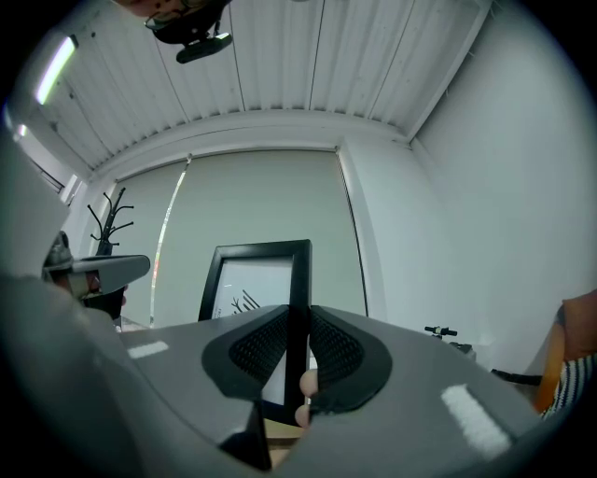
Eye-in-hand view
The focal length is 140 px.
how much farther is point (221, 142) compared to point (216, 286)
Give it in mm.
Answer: 1122 mm
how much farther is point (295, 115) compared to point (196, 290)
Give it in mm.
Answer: 262 mm
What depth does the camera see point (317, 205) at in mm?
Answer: 1157 mm
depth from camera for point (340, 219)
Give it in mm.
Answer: 1127 mm
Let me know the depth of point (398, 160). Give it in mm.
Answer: 1186 mm
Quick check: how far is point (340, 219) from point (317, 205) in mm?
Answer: 220 mm
